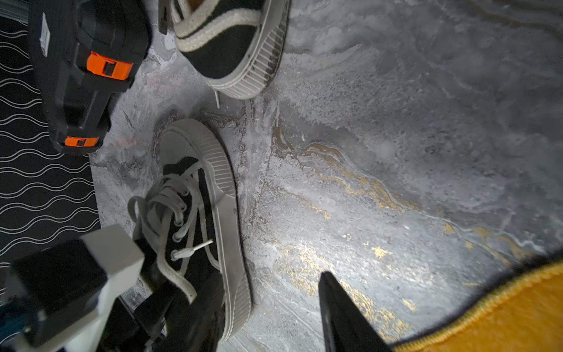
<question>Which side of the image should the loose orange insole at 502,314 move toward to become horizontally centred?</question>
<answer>left</answer>
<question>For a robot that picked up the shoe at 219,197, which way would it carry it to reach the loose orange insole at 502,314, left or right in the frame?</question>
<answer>right</answer>
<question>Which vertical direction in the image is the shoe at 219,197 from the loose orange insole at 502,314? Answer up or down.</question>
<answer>up</answer>
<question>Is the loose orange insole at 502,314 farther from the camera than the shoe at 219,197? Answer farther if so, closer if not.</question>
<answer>closer</answer>
